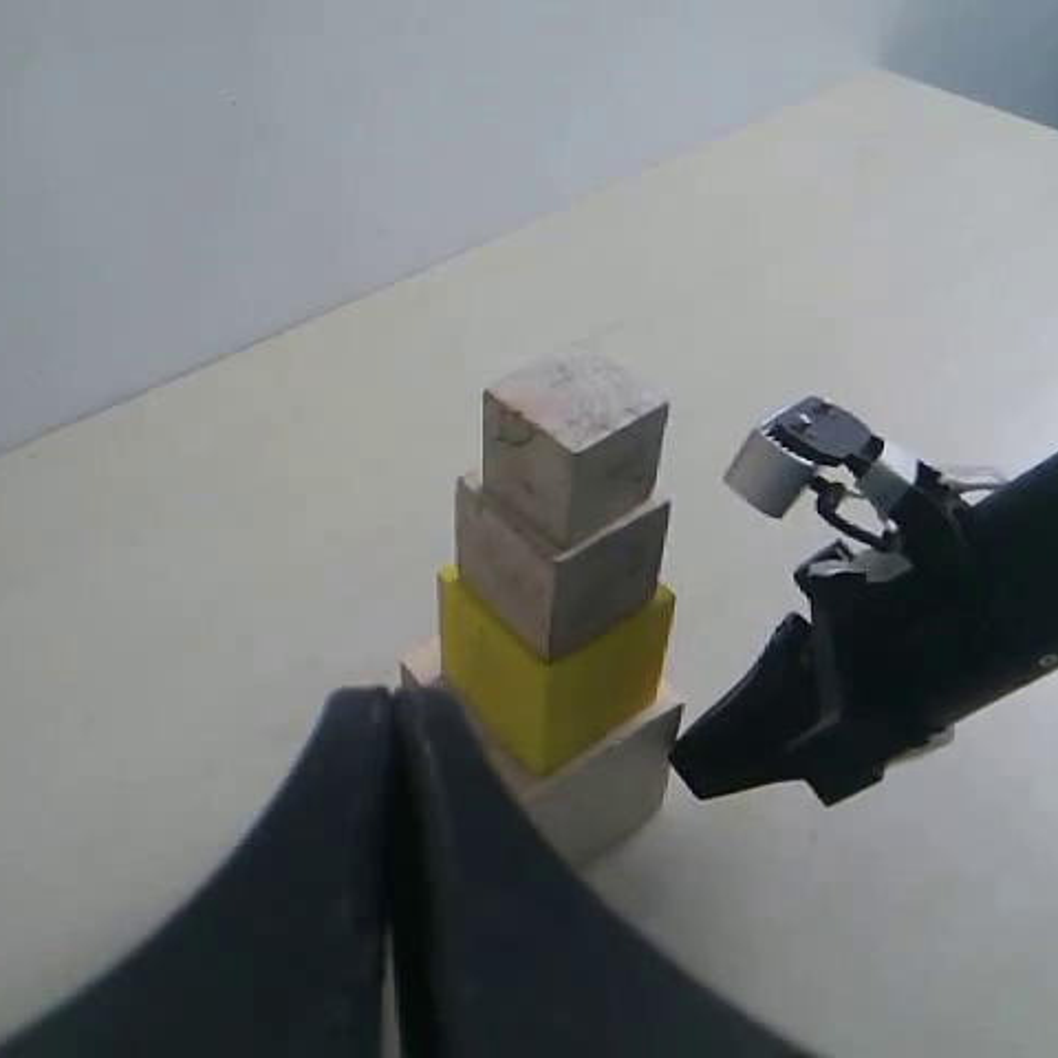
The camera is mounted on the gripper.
gripper opening for the small cube at (x=574, y=428) = 5.8 cm
